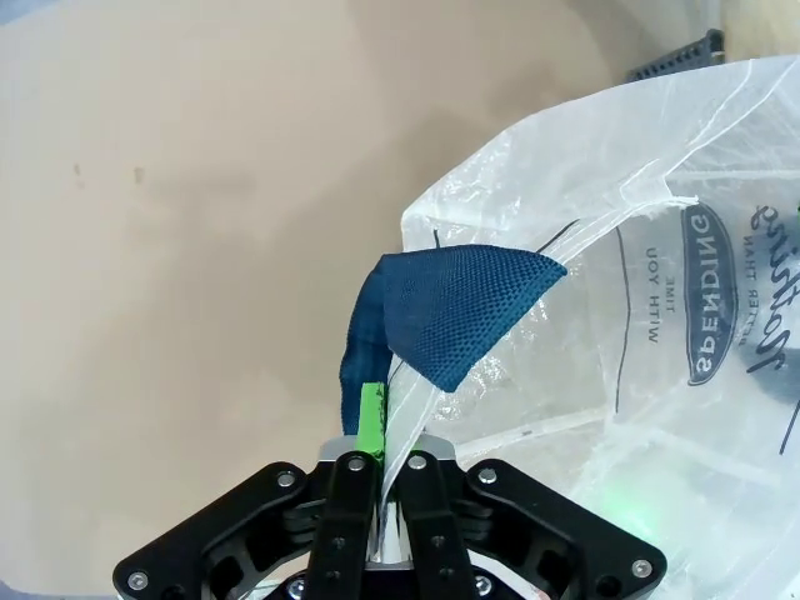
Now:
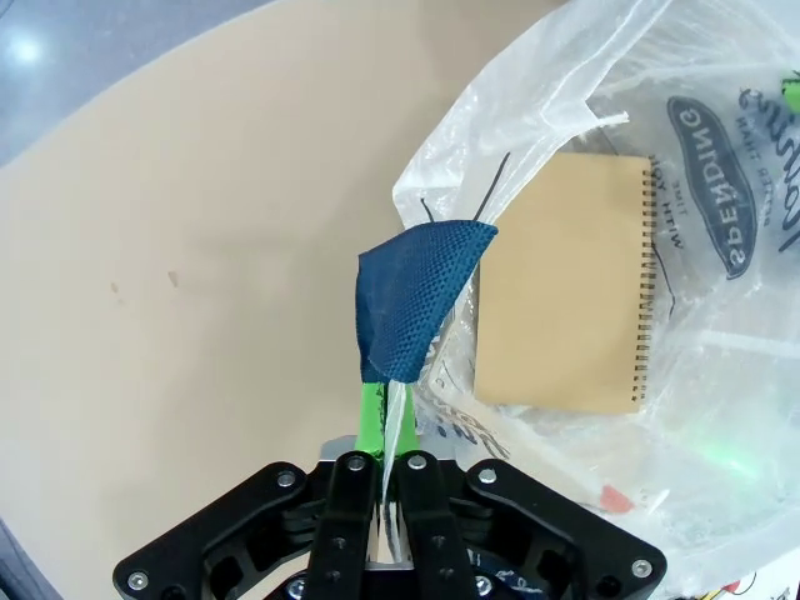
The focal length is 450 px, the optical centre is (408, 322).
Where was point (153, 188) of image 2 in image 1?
[147, 81]
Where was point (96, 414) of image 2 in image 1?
[21, 292]
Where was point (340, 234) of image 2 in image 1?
[313, 180]
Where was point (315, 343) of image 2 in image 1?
[256, 279]
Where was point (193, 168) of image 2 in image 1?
[192, 73]
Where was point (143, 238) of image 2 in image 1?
[121, 126]
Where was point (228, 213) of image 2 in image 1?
[211, 126]
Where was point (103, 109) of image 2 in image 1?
out of view
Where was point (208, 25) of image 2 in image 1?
out of view
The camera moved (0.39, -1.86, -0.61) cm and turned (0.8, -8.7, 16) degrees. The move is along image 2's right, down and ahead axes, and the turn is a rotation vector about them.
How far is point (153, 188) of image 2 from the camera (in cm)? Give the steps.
Same point in image 1: (147, 81)
Lens distortion: too large to triangulate
Depth: about 33.1 cm
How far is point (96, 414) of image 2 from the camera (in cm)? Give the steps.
Same point in image 1: (21, 292)
Lens distortion: too large to triangulate
Depth: about 33.9 cm
